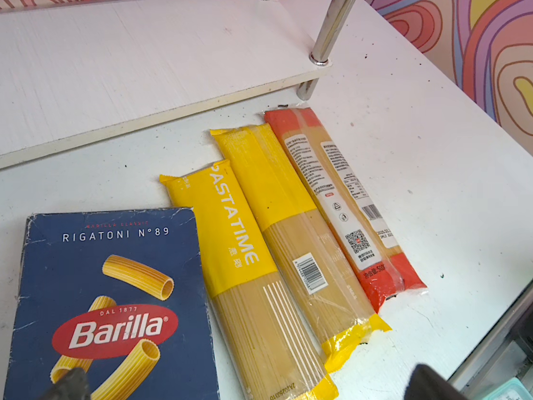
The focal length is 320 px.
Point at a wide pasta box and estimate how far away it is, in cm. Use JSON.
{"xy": [113, 294], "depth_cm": 25.7}
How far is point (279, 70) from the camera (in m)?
0.450
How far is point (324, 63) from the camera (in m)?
0.480
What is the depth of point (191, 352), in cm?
24.7
